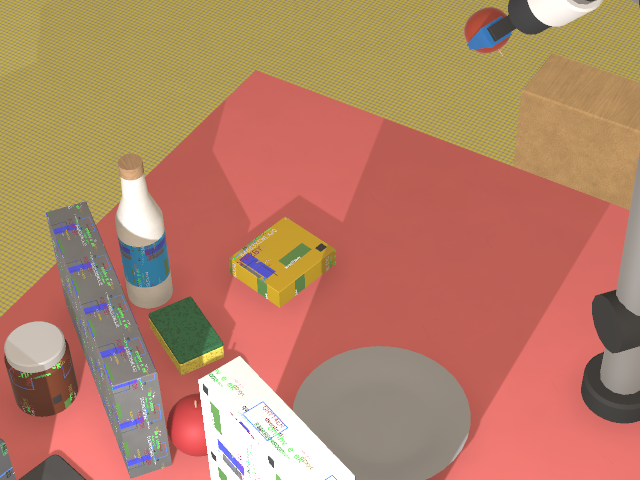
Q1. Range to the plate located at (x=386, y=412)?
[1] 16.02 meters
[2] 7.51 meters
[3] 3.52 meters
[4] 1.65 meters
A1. [4] 1.65 meters

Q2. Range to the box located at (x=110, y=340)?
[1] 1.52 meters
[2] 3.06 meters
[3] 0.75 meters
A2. [1] 1.52 meters

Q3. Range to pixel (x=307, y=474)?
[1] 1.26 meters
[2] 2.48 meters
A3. [1] 1.26 meters

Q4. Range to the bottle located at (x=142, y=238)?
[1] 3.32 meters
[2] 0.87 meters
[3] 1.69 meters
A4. [3] 1.69 meters

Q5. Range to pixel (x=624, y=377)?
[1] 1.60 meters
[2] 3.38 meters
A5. [1] 1.60 meters

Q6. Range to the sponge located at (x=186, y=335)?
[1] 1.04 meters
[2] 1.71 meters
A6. [2] 1.71 meters

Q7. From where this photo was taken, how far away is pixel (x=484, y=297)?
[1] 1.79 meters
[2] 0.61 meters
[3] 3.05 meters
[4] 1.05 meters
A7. [1] 1.79 meters

